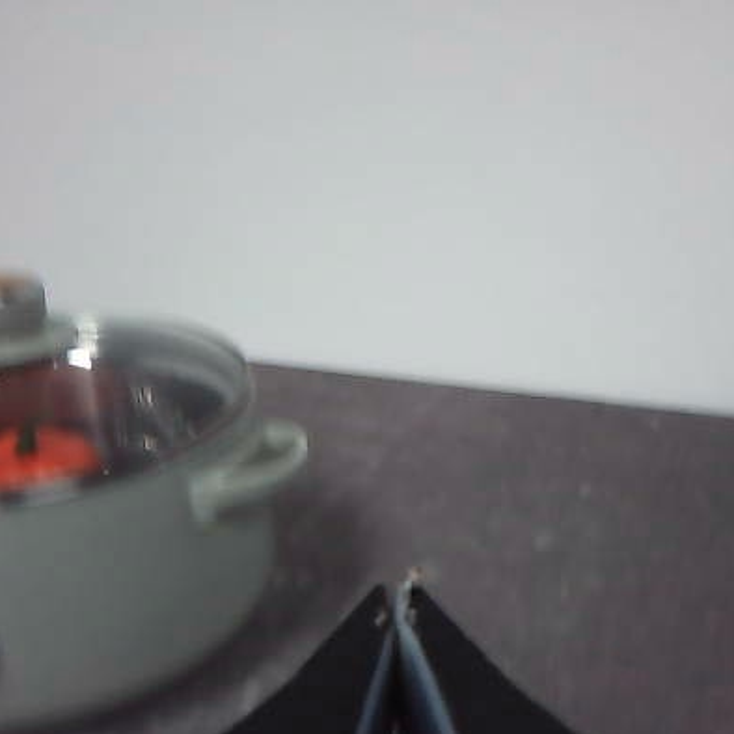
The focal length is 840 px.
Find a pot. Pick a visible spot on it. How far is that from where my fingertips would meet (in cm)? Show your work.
Where the fingertips would meet: pixel (396, 606), depth ≈ 13.4 cm
Pot: pixel (28, 576), depth ≈ 34.1 cm
Ahead = object depth − fingertip depth = 34.1 − 13.4 = 20.7 cm
Right of the fingertips ≈ -14.9 cm
Down from the fingertips ≈ 2.8 cm
Straight-line distance = √(ahead² + right² + down²) = √(20.7² + (-14.9)² + 2.8²) = 25.7 cm
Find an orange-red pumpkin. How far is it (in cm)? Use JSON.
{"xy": [21, 461], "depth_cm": 43.3}
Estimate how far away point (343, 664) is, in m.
0.10
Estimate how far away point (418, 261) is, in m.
0.81
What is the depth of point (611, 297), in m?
0.77
